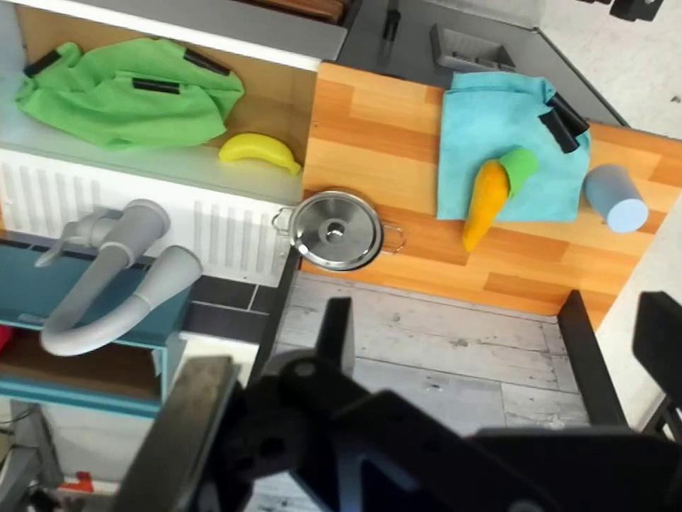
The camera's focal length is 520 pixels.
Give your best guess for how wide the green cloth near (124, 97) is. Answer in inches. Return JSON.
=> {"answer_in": 4.6}
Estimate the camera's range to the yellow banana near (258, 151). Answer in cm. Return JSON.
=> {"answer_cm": 61.1}
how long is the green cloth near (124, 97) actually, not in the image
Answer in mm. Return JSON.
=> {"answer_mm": 265}
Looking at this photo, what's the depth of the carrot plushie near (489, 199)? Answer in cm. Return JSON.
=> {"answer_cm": 52.1}
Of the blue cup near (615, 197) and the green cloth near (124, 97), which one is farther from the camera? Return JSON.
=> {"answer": "green cloth"}
